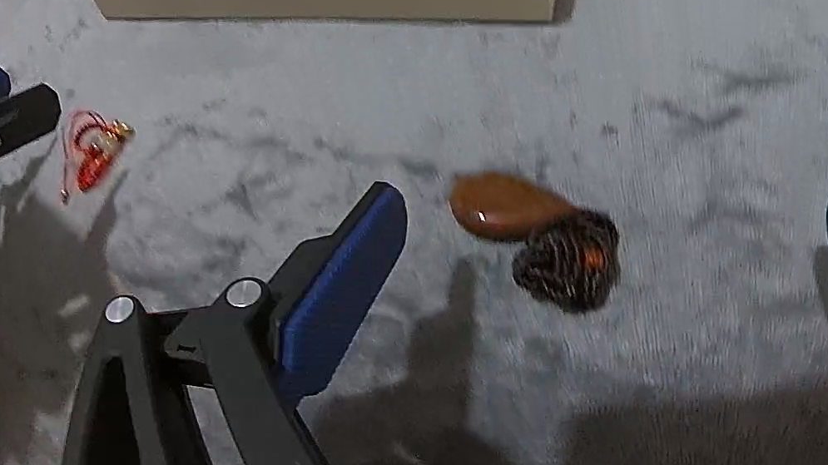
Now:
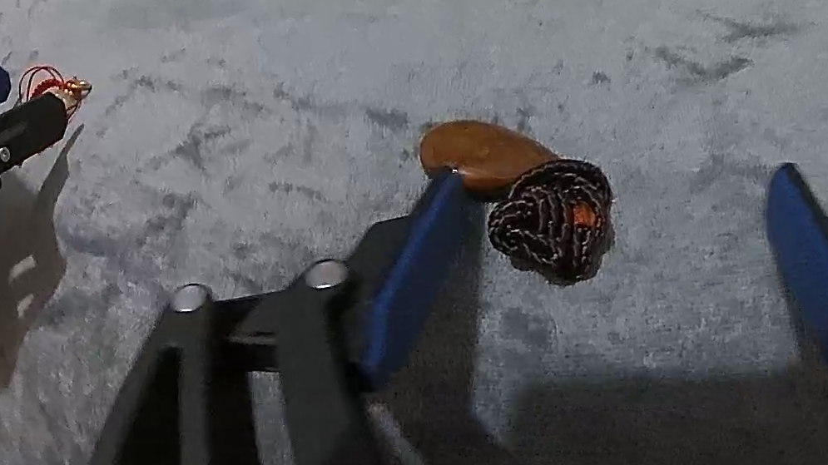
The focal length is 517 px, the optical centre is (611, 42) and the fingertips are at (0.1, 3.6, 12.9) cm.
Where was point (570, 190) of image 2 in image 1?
[582, 234]
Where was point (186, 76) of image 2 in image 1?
[229, 125]
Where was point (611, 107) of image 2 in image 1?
[619, 157]
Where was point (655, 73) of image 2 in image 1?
[658, 124]
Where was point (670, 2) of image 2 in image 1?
[674, 54]
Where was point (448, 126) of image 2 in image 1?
[475, 177]
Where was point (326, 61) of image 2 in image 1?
[360, 113]
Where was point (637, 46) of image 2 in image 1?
[642, 98]
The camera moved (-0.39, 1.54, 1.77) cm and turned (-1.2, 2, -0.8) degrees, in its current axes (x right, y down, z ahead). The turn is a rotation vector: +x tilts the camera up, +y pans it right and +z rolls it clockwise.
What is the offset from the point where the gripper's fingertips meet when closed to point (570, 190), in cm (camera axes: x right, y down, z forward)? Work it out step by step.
Same point in image 1: (582, 234)
Lens distortion: too large to triangulate
Depth by eye ≈ 11.9 cm
Right of the camera = (x − centre x) × depth ÷ focal length = (570 − 611) × 11.9 ÷ 517 = -0.9 cm
Down from the camera = (y − centre y) × depth ÷ focal length = (190 − 42) × 11.9 ÷ 517 = 3.4 cm
From the fingertips = (right, down, depth) − fingertips = (-0.9, 3.4, 11.9) − (0.1, 3.6, 12.9) = (-1.0, -0.2, -1.0) cm
Between the fingers? yes
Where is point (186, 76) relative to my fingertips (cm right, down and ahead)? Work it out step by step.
Same point in image 1: (229, 125)
Lens distortion: too large to triangulate
Depth by eye ≈ 14.6 cm
Right of the camera ≈ -16.2 cm
Down from the camera ≈ 1.3 cm
From the fingertips = (right, down, depth) − fingertips = (-16.2, 1.3, 14.6) − (0.1, 3.6, 12.9) = (-16.3, -2.3, 1.7) cm
Between the fingers? no
